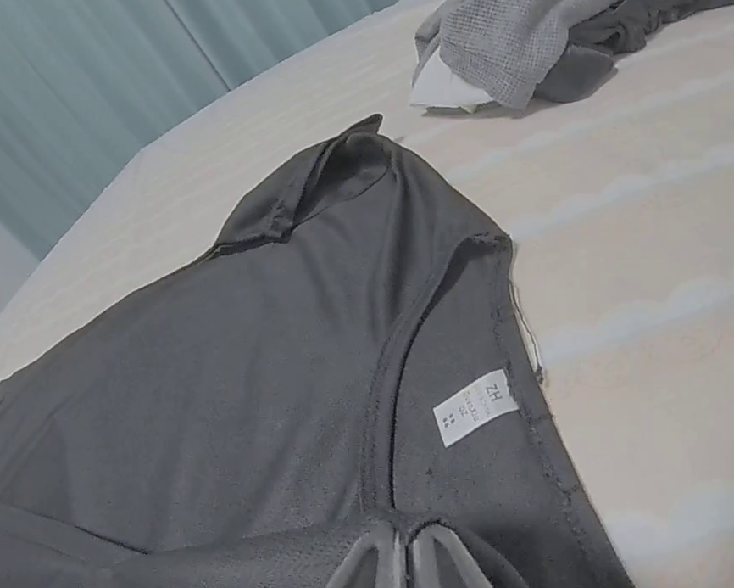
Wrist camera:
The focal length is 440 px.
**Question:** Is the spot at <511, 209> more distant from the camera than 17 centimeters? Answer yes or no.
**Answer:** yes

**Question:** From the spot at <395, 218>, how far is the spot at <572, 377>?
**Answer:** 13.9 centimeters

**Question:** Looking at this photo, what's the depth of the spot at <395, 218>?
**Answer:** 25.2 centimeters

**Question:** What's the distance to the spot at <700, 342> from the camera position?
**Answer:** 13.1 centimeters

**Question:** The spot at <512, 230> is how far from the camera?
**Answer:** 21.7 centimeters

